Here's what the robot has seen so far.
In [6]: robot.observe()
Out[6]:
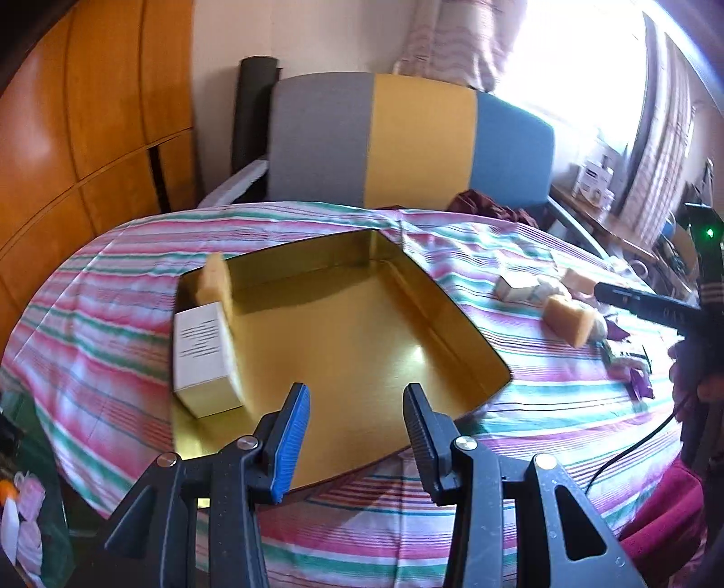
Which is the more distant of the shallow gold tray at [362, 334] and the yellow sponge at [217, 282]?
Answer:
the shallow gold tray
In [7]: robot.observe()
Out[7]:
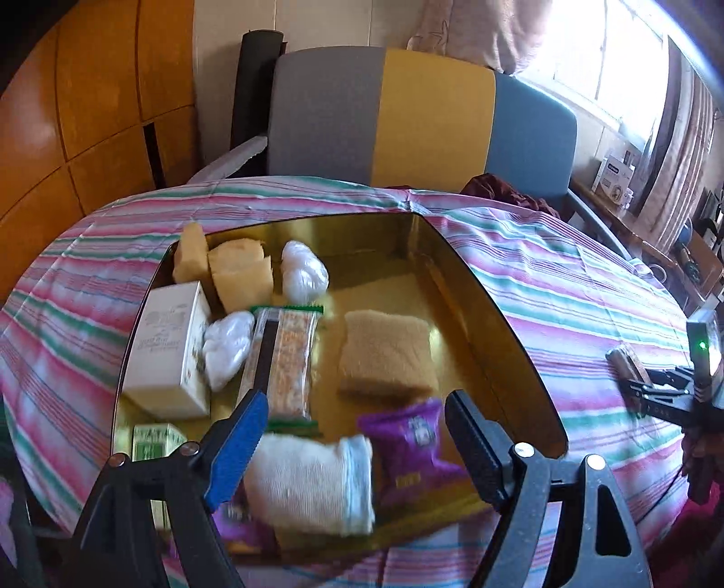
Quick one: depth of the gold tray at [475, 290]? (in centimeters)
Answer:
21.5 cm
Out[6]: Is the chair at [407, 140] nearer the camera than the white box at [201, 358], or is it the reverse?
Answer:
the white box
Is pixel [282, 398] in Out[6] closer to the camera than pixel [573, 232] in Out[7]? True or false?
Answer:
true
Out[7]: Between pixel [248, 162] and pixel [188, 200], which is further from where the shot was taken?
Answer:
pixel [248, 162]
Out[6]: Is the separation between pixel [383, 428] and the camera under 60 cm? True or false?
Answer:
true
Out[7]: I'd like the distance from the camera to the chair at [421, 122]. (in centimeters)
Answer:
71.3 cm
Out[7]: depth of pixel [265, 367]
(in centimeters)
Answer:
17.9 cm
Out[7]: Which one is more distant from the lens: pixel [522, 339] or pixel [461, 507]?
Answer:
pixel [522, 339]
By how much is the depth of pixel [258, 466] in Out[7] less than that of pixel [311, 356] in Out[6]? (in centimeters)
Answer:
16.1 cm
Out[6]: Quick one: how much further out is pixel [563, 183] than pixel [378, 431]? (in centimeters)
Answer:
82.1 cm
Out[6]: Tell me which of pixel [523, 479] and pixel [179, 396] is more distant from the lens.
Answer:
pixel [179, 396]
